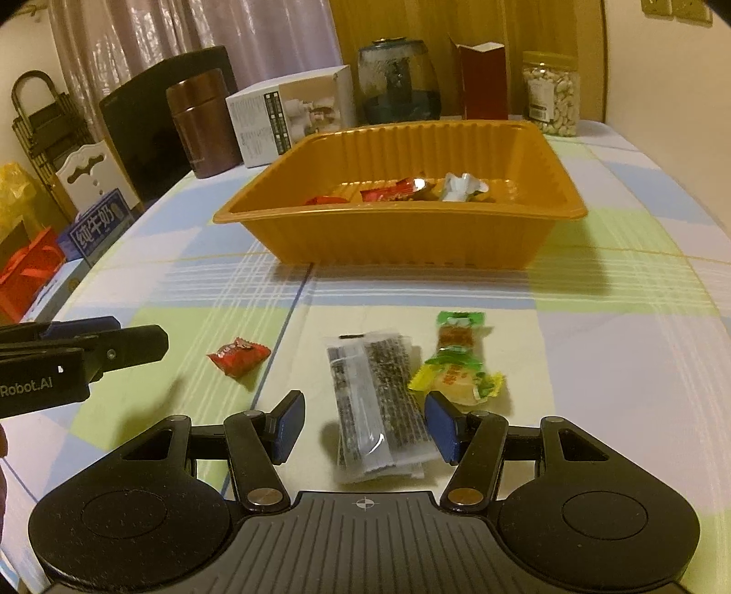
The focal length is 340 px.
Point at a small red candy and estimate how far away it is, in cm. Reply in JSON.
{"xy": [239, 357], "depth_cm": 21.0}
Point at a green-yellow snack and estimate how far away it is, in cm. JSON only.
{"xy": [457, 366], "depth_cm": 17.4}
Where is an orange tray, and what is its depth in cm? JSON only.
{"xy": [402, 238], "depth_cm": 23.1}
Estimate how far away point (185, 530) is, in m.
0.04
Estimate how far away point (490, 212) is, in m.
0.18
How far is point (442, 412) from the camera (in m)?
0.11
